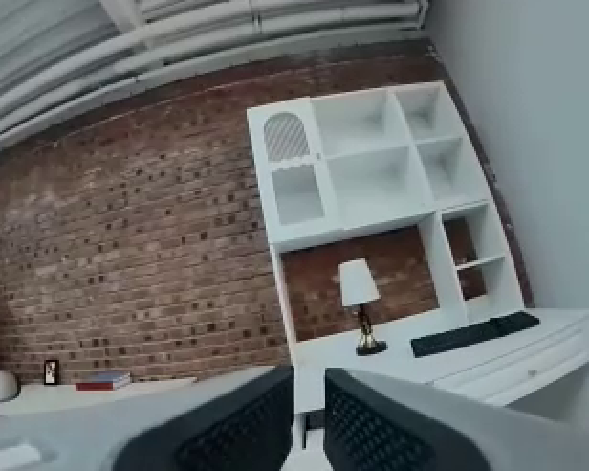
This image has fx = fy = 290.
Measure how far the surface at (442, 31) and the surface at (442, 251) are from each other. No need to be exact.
1.5 m
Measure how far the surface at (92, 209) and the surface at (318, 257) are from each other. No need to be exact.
1.4 m
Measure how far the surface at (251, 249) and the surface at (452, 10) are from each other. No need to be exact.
1.8 m
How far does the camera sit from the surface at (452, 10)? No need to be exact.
1.3 m
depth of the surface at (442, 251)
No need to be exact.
1.1 m
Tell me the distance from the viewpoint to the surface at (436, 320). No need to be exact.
1.2 m
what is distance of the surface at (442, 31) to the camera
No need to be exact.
1.5 m
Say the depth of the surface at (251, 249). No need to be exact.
1.5 m
